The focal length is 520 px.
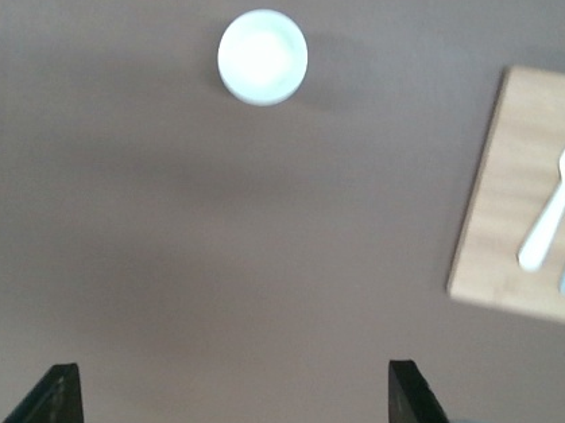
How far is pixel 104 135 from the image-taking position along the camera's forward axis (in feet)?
1.785

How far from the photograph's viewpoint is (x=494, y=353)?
1.899ft

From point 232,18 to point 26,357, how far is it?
1.512ft

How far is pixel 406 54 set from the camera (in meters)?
0.504

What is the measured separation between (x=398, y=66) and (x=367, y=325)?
0.909ft

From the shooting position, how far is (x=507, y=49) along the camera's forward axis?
0.497m

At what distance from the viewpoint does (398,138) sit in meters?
0.526

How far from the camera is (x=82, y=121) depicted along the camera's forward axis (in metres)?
0.541

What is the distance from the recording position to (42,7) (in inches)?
20.21

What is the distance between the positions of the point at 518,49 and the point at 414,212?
187 mm

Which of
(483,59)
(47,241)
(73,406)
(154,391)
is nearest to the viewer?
(73,406)

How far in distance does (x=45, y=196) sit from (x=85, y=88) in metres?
0.129

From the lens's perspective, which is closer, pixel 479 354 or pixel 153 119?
pixel 153 119

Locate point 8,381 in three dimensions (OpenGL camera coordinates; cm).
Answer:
(-33.1, -20.6, -63.1)

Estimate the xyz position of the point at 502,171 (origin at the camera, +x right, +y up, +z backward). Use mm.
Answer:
(216, 40, -515)

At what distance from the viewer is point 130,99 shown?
1.747ft

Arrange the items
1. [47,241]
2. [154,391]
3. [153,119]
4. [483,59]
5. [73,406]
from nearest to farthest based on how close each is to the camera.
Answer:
1. [73,406]
2. [483,59]
3. [153,119]
4. [47,241]
5. [154,391]

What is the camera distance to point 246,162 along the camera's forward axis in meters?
0.542

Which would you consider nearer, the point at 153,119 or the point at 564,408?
the point at 153,119

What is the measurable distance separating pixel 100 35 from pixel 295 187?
25.4 cm

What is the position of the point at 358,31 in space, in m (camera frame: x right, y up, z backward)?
(0.073, 0.176, -0.501)

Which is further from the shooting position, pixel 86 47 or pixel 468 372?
pixel 468 372

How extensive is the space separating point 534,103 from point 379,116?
0.146 m
